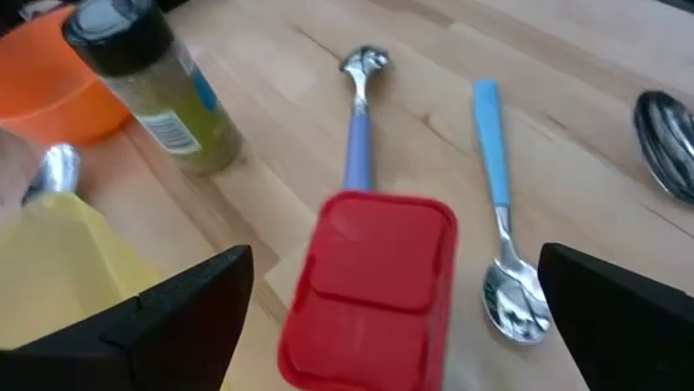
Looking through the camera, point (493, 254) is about 203 millimeters away.
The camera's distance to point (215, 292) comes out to 86 millimeters.
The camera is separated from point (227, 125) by 258 millimeters.
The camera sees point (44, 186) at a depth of 268 millimeters.
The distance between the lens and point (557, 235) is 200 millimeters.
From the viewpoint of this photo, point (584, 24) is 277 millimeters away.
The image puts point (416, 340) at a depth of 112 millimeters.
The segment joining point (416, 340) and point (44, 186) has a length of 270 millimeters.
